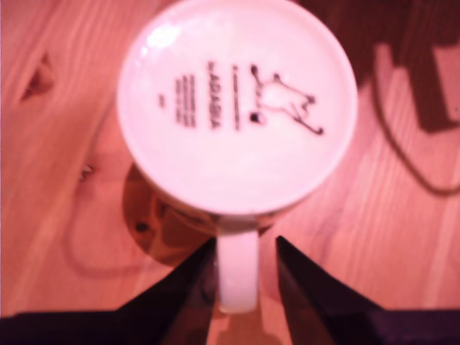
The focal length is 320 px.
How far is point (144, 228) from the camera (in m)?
0.167
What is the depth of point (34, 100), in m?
0.175
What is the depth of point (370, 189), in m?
0.177
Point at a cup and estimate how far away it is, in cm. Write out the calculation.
Pixel: (237, 97)
Opposite edges: (156, 190), (353, 75)
Size in pixels = sqrt((353 - 156)**2 + (190 - 75)**2) = 228 px
Physical size ~ 6.9 cm
Depth = focal length * physical size / size in pixels = 320 * 6.9 / 228 = 9.7 cm
